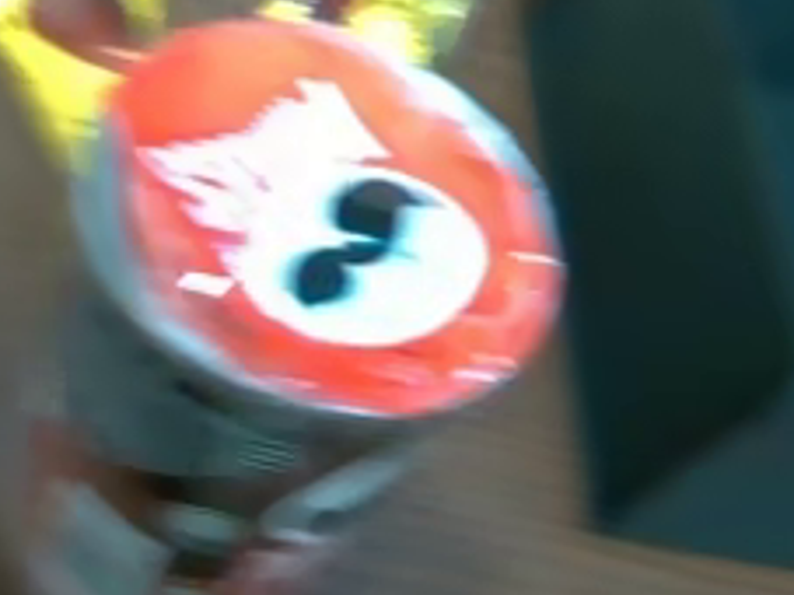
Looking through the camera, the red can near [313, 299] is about 15 cm away.
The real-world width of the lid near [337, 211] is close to 7 cm.
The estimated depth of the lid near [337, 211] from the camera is 16 cm.
